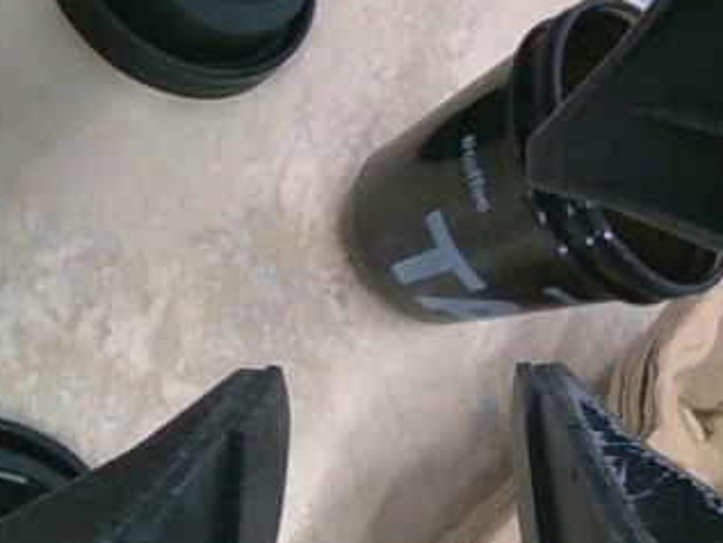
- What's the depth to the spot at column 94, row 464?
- 27 cm
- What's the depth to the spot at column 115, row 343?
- 28 cm
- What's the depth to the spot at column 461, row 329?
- 36 cm
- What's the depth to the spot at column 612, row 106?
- 20 cm
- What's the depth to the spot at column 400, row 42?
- 38 cm
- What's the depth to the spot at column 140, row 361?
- 29 cm
